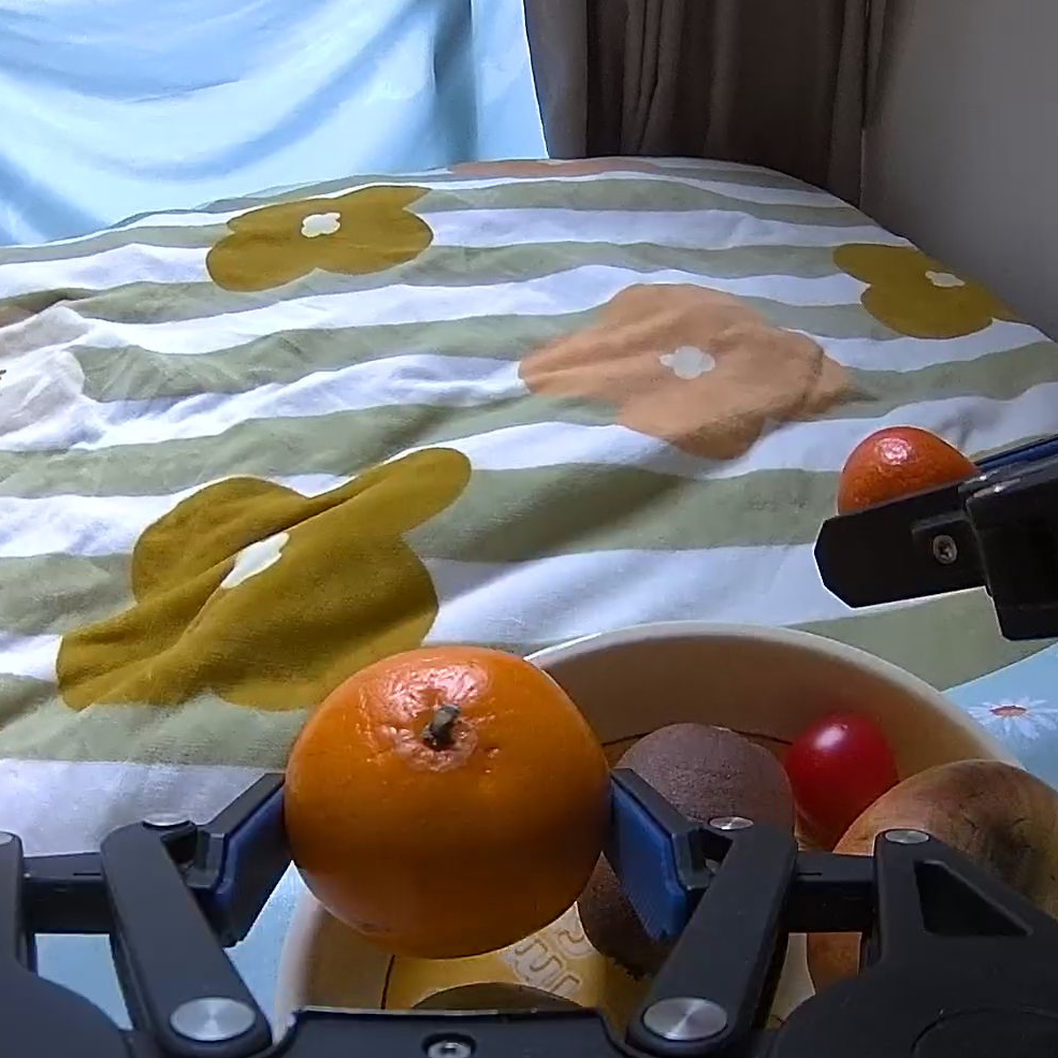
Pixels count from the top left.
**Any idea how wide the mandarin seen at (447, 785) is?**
54 mm

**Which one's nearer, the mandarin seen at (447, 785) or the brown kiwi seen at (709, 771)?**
The mandarin

